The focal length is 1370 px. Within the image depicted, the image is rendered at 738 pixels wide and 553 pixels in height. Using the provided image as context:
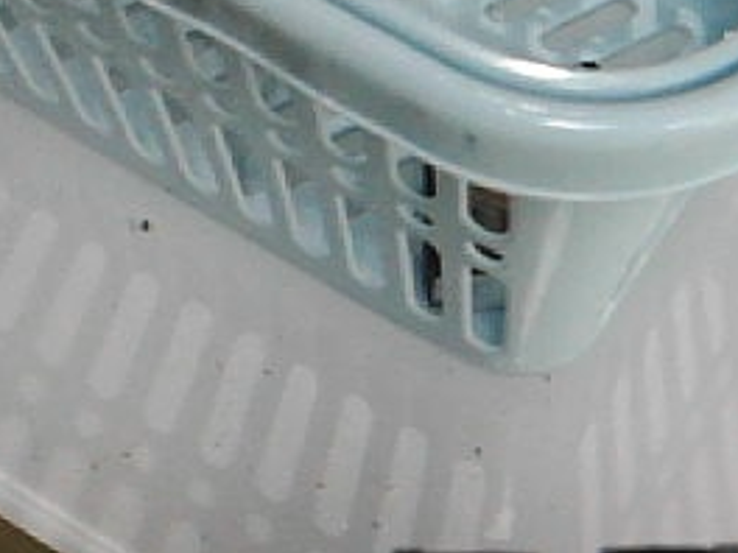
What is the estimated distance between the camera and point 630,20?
0.467m

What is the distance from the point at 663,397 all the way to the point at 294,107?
153mm

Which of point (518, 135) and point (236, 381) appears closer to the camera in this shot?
point (518, 135)

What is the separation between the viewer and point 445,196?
31.0 centimetres

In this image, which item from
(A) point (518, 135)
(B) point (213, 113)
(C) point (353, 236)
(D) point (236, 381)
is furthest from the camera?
(D) point (236, 381)

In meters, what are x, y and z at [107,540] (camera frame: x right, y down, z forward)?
(-0.071, 0.073, 0.393)

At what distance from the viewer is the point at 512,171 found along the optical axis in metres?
0.241

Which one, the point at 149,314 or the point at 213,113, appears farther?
the point at 149,314

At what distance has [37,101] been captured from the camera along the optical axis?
0.442 meters

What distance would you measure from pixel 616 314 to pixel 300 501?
0.112 meters

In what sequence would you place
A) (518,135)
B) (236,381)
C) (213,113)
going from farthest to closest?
1. (236,381)
2. (213,113)
3. (518,135)

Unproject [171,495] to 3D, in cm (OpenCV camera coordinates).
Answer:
(-5.5, 6.2, 39.8)

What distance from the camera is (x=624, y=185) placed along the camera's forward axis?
9.53 inches

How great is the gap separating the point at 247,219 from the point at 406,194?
10.0cm

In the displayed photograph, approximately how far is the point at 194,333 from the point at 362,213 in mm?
79

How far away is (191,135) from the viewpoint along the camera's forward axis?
0.401 m

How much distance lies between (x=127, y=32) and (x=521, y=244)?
4.37 inches

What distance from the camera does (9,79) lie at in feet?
1.441

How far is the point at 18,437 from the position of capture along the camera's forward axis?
408 millimetres

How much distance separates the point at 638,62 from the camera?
1.506ft

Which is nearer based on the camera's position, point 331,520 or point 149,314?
point 331,520

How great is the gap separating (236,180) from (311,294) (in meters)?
0.048

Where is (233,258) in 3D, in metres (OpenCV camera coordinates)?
(-0.041, -0.006, 0.432)
